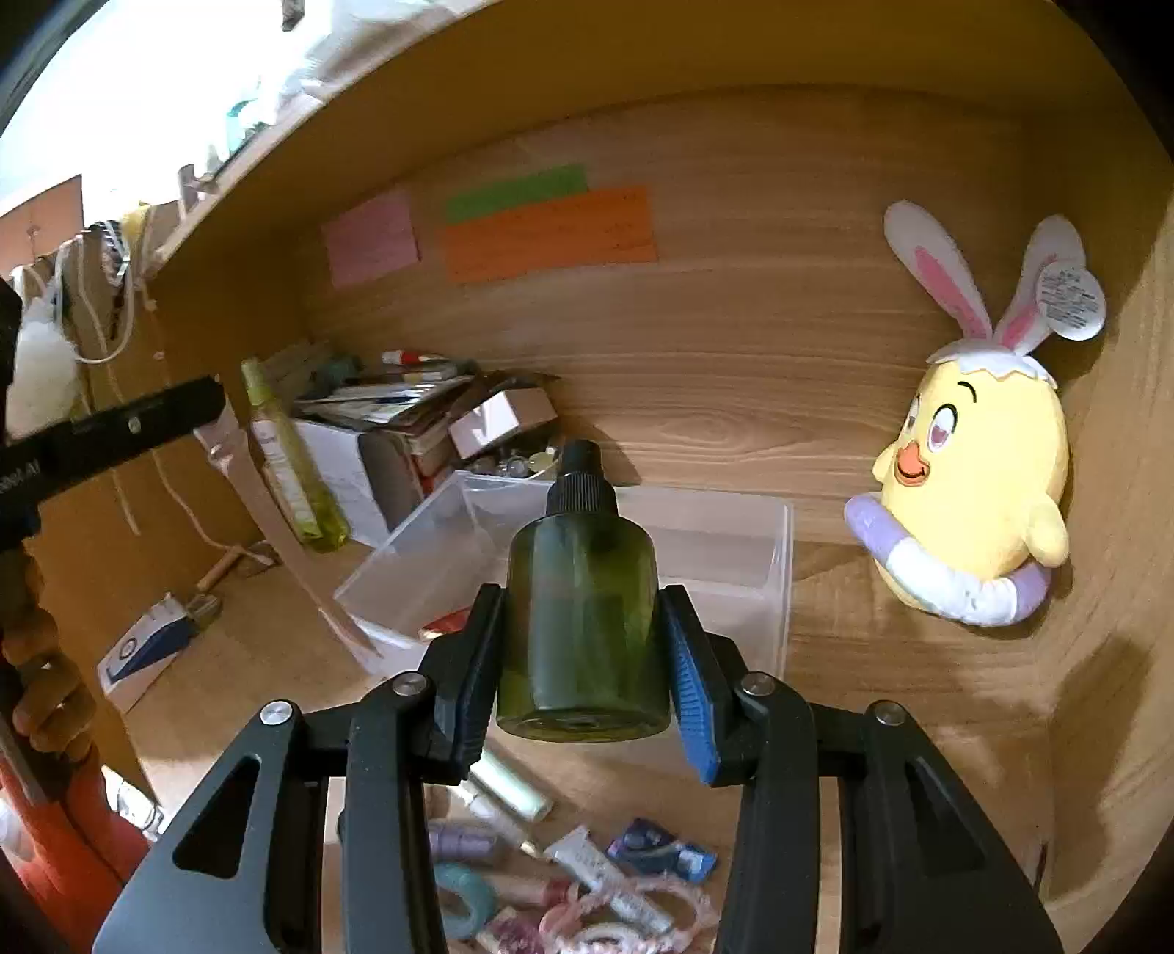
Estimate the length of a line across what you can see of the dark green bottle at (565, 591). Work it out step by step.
True span ≈ 3.7 cm
Endpoints: (507, 591), (657, 591)
Apparent span = 657 - 507 = 150 px
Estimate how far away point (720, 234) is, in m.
0.29
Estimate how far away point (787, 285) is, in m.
0.29
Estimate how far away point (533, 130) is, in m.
0.29
